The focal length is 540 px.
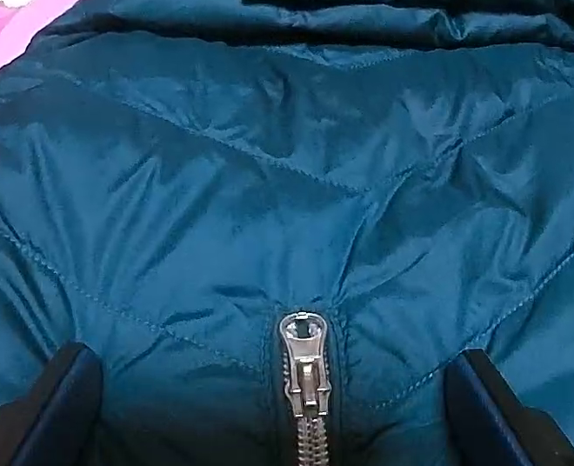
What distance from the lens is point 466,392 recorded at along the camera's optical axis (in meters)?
0.101

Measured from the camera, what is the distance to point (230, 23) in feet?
0.562

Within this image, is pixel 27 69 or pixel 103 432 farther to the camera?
pixel 27 69

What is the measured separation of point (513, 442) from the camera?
0.264ft

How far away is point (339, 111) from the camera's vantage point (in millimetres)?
162

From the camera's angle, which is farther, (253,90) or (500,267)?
(253,90)

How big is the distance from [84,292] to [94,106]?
6.1cm

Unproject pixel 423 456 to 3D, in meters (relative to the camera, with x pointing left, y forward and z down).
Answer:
(-0.029, 0.104, 0.047)

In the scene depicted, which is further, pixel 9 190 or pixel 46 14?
pixel 46 14

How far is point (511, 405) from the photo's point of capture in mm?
90

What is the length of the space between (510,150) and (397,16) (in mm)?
64

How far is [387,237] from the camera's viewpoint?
5.35 inches

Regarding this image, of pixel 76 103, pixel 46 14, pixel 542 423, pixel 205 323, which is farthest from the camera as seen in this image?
pixel 46 14

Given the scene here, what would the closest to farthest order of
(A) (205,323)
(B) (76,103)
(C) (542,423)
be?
(C) (542,423) < (A) (205,323) < (B) (76,103)

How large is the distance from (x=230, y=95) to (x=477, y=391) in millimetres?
110

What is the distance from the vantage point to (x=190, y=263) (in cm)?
12.7

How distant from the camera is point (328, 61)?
0.582 feet

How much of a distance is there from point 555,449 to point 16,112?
15.7cm

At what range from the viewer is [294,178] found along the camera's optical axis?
0.146m

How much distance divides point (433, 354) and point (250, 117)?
3.34 inches

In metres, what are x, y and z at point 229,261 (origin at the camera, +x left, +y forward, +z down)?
(0.014, 0.130, 0.007)

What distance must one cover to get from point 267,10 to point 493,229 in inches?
4.04

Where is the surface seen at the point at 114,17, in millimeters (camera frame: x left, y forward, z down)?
(60, 169, -75)
